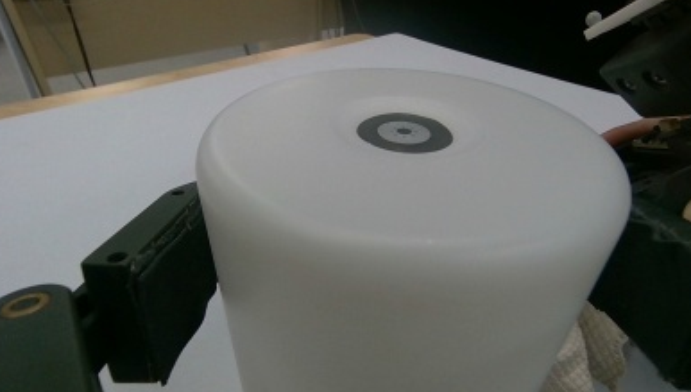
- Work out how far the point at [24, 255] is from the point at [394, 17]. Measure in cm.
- 125.8cm
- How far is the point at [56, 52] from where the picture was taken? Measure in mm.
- 1304mm
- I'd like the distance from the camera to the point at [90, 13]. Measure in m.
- 1.313m
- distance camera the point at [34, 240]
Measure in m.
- 0.226m
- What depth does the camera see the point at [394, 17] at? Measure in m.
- 1.259m
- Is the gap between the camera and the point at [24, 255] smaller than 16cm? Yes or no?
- no
